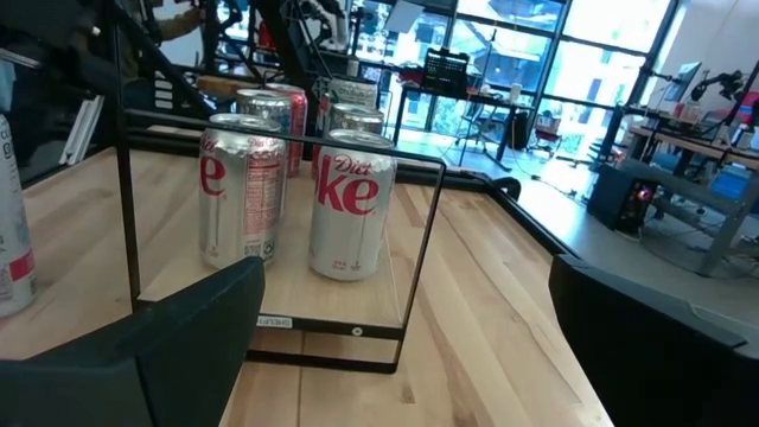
Question: Left or right: where is the slim can at <243, 159> relative to the jaws? Tell me briefly.
Answer: The slim can at <243, 159> lies to the gripper's left.

Question: Along the gripper's pointing direction, how far is the fingertip plane from the slim can at <243, 159>? Tell me briefly.
Answer: The approach depth from the fingertips to the slim can at <243, 159> is about 7.2 inches.

